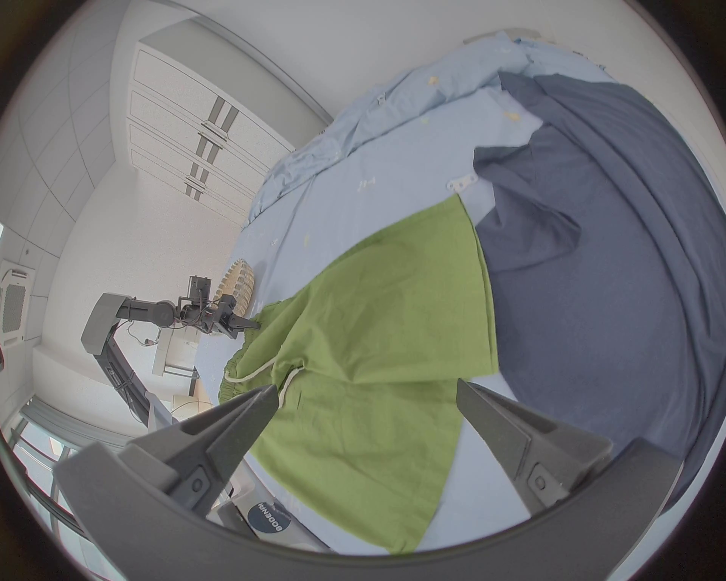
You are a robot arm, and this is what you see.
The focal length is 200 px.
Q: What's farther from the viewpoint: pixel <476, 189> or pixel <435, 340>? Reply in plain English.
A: Pixel <476, 189>.
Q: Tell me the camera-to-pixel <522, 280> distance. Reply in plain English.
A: Roughly 16.3 cm.
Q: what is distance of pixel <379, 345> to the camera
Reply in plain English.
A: The depth is 22.2 cm.
